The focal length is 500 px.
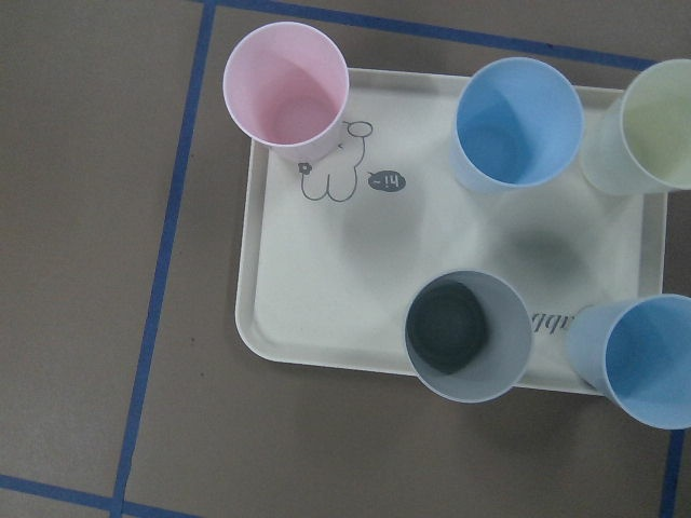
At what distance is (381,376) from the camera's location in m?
0.377

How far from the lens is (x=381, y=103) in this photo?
385 mm

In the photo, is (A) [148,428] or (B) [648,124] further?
(A) [148,428]

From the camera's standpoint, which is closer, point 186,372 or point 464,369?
point 464,369

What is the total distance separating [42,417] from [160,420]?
93 mm

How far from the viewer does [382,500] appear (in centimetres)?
37.2

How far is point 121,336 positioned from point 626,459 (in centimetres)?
39.0

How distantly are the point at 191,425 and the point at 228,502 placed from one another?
0.063m

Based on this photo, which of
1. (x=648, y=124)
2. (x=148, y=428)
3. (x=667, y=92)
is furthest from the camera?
(x=148, y=428)

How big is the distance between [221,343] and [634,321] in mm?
300

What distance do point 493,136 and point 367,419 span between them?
0.762 ft

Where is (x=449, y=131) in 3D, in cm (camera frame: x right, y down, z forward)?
(7.9, -9.9, 38.1)

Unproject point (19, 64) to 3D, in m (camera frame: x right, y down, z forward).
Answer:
(-0.261, -0.159, 0.400)

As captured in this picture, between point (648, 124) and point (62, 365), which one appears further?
point (62, 365)

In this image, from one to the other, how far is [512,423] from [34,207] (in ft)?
1.325

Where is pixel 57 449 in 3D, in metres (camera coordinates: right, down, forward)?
(-0.221, 0.144, 0.384)

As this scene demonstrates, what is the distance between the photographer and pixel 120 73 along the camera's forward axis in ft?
1.301

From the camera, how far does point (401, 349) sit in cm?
37.7

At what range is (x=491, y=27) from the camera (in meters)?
0.386

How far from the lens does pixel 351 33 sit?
1.281ft

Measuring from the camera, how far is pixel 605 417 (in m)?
0.370

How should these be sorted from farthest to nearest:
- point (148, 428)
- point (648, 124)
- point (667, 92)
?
point (148, 428) → point (648, 124) → point (667, 92)

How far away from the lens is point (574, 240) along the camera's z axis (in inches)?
14.72
